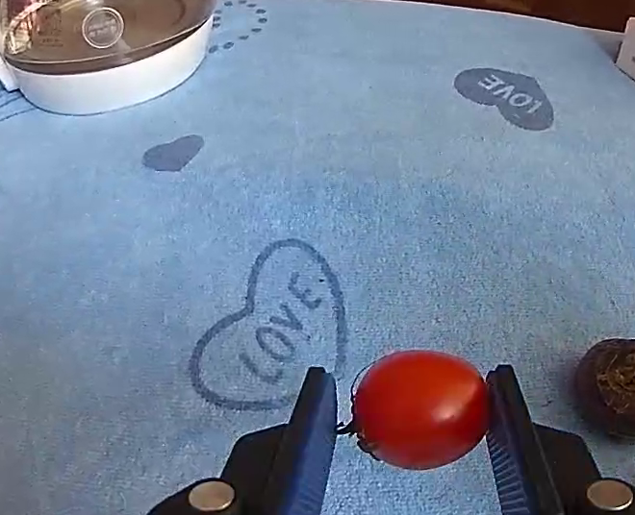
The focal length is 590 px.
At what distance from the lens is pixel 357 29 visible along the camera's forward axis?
0.424m

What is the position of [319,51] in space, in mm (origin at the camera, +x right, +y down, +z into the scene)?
(-1, -143, 394)

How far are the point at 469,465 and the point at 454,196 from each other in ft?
0.468

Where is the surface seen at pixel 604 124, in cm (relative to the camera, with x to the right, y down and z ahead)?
(18.5, -8.7, 34.5)

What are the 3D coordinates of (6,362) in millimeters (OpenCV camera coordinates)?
(-125, 42, 210)

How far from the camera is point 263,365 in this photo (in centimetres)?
21.8

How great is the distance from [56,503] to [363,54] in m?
0.337

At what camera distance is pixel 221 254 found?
0.257 meters

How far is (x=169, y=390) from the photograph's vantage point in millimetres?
209

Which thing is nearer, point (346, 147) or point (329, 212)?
point (329, 212)

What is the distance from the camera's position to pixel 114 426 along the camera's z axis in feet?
0.646

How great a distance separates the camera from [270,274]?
250 mm

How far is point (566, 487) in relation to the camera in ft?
0.259

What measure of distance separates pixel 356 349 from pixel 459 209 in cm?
9.6

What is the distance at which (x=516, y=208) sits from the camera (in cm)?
28.2

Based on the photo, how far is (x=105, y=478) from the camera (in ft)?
0.600

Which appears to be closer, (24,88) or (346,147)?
(346,147)

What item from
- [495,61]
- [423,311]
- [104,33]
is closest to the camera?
[423,311]

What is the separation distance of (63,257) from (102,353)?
0.057 meters

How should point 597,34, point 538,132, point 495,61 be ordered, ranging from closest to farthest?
point 538,132 → point 495,61 → point 597,34

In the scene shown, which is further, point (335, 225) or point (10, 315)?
point (335, 225)

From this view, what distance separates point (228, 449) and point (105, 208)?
13.9 centimetres

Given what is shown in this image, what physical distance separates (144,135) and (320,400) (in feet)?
0.809
